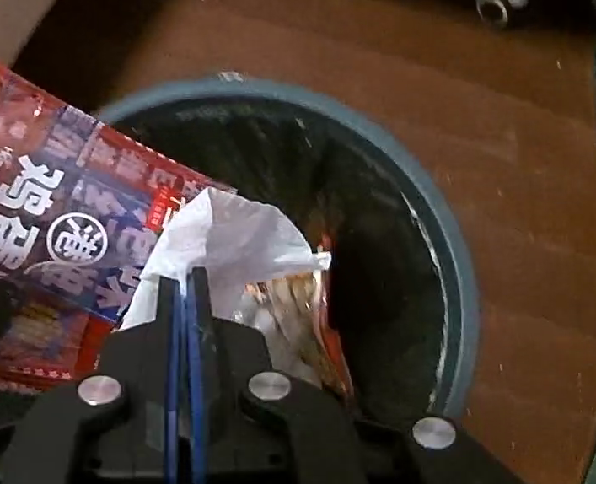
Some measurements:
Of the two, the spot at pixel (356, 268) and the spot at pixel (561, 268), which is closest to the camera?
the spot at pixel (356, 268)

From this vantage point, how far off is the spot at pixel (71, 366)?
16.6 centimeters

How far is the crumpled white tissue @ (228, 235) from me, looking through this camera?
14.4 centimeters

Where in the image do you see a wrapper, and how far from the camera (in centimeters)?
(43, 211), 15.3 centimeters

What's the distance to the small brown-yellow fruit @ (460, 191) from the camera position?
I don't see a small brown-yellow fruit.

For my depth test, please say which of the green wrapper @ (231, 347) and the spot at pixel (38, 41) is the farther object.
I don't see a green wrapper.

